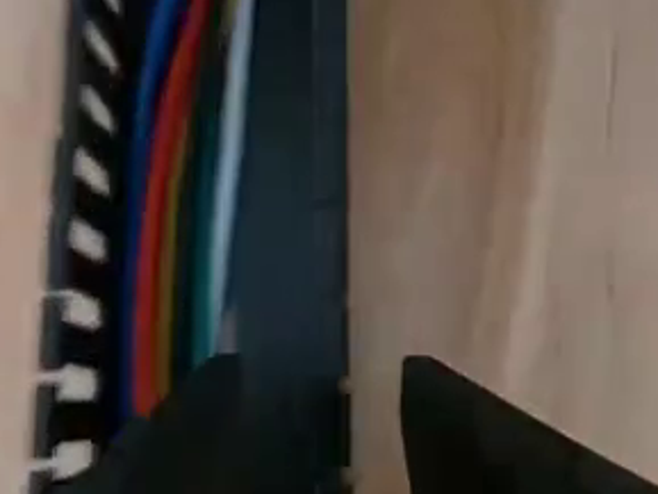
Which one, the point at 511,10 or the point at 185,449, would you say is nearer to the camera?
the point at 185,449

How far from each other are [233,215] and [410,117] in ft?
0.167

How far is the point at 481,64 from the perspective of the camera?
0.186m

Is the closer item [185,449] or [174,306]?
[185,449]

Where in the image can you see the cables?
[187,190]

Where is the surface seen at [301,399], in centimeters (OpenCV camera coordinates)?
(-0.6, 3.2, 15.4)

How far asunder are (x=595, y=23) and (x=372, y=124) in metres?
0.063

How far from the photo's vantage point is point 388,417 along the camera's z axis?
0.160 m

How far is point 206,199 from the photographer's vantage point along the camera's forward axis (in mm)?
161

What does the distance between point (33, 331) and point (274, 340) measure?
0.185ft

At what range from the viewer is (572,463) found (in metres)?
0.073

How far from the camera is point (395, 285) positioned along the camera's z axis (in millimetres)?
169

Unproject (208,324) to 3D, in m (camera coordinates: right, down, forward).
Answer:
(-0.026, 0.017, 0.155)

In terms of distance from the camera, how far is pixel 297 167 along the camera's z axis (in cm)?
16.7

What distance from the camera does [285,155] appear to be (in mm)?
167

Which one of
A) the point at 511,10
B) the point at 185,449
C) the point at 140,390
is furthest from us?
the point at 511,10

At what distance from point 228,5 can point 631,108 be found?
0.099 m

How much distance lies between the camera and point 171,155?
15.9cm
